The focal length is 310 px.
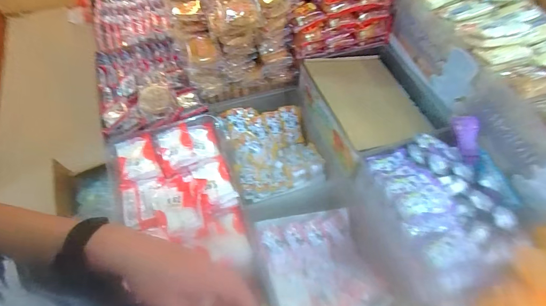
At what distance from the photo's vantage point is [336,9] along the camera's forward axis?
0.72 metres

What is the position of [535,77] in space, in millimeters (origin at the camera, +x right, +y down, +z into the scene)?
(458, -132, 550)

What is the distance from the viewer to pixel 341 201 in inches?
29.21

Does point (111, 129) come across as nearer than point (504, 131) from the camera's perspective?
No

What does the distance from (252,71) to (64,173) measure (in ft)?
2.70

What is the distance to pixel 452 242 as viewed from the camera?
526 millimetres

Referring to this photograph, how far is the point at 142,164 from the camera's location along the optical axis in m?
0.70

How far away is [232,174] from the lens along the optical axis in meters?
0.73

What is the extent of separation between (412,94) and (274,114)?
354 millimetres

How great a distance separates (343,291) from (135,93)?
0.68 meters

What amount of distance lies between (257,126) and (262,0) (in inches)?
11.54

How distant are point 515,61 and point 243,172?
23.36 inches

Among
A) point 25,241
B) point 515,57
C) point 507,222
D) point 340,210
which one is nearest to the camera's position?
point 25,241

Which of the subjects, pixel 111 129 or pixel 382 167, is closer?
pixel 382 167

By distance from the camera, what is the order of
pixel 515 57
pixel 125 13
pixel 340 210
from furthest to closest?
pixel 125 13 > pixel 340 210 > pixel 515 57

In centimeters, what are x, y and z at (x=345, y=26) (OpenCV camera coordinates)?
(17.4, -30.3, 75.4)

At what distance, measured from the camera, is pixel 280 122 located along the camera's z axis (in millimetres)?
854

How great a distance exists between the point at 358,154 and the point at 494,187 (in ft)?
0.83

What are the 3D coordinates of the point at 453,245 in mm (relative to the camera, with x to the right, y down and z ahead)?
(300, 154, 522)

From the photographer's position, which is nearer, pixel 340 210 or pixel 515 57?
pixel 515 57

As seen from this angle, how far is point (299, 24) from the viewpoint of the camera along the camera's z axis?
0.73 meters

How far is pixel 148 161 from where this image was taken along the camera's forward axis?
703 mm

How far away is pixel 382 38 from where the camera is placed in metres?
0.82
